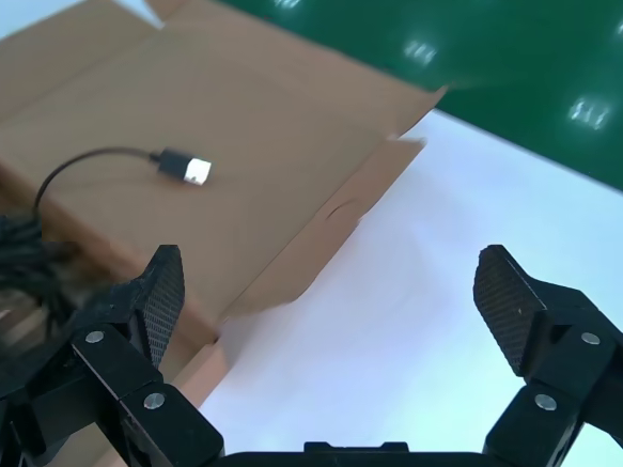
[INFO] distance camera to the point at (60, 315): 280 millimeters
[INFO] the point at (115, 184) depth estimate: 283 millimeters
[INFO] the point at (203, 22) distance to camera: 385 millimeters
